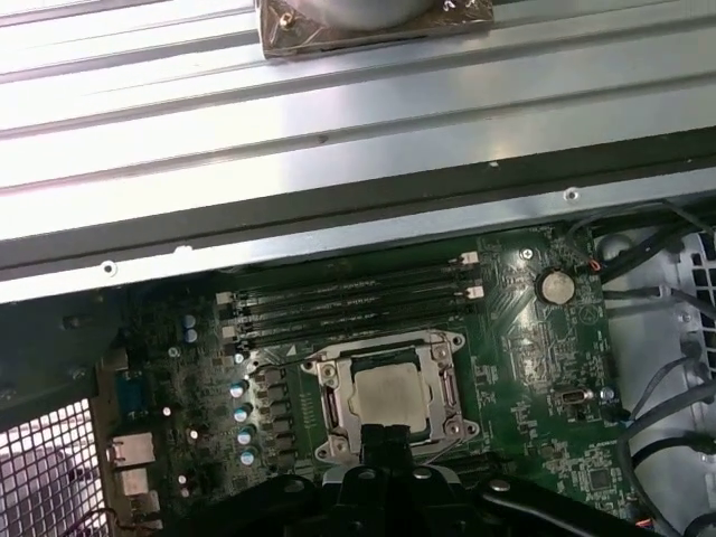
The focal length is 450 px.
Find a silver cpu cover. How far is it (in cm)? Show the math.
Pixel: (392, 379)
Edge pixels: (323, 408), (457, 387)
Size in pixels = sqrt((457 - 323)^2 + (408 - 387)^2) = 136 px
Real size: about 8.3 cm
Distance = focal length * real size / size in pixels = 450 * 8.3 / 136 = 27.5 cm
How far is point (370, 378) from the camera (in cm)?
26.9
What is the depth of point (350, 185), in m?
0.129
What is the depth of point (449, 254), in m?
0.277
